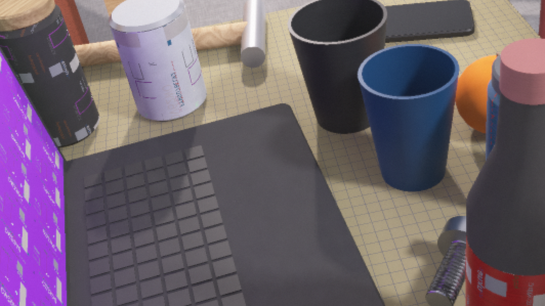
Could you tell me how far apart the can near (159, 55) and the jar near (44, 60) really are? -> They're about 10.4cm apart.
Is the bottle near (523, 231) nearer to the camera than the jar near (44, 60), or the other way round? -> the bottle
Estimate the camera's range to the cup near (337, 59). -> 64.0cm.
